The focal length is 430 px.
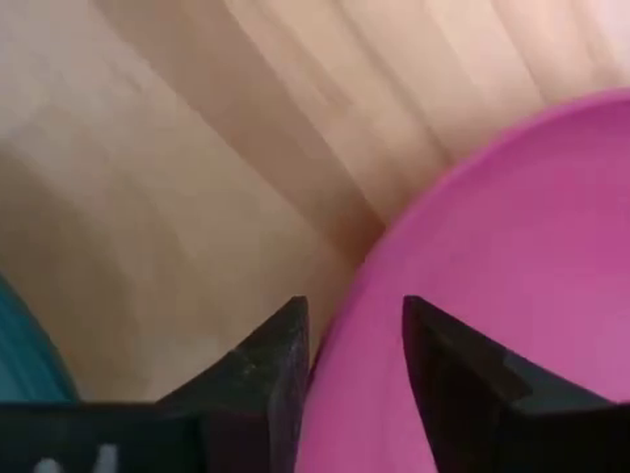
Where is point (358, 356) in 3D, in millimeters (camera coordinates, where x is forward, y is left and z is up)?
(119, -12, -34)

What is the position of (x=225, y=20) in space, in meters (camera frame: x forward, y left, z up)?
(0.103, 0.022, 0.053)

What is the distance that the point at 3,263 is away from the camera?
100mm

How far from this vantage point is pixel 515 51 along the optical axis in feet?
0.403

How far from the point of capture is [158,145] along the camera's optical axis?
0.340ft

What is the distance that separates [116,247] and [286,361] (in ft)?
0.188

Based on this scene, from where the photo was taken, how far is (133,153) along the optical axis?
10.3cm

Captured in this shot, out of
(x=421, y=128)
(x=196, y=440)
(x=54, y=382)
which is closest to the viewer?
(x=196, y=440)

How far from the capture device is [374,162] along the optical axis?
4.63 inches

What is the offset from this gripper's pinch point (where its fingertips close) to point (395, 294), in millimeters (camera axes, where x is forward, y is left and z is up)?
(11, -11, 3)

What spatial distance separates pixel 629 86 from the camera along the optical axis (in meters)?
0.134

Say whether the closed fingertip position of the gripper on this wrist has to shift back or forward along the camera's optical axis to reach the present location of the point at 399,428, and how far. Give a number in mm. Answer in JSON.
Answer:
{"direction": "forward", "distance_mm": 25}

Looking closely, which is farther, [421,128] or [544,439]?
[421,128]

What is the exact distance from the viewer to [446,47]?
0.386 ft

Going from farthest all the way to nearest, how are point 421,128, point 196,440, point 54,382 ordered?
point 421,128 > point 54,382 > point 196,440

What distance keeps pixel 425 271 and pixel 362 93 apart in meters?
0.053

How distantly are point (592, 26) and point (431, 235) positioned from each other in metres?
0.083

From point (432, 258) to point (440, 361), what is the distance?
46 mm

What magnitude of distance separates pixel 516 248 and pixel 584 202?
0.089 ft

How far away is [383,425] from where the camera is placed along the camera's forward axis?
0.428 ft

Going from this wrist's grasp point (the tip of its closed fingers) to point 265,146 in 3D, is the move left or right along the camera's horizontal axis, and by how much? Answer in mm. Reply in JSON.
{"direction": "left", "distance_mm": 25}

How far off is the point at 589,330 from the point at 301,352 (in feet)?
0.379

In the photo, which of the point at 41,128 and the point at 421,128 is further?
the point at 421,128

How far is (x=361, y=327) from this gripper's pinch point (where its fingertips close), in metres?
0.011

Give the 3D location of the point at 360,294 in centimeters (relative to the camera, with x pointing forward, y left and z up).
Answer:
(11.2, -1.2, -1.5)

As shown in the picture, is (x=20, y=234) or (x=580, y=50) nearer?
(x=20, y=234)

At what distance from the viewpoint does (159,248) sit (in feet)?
0.350
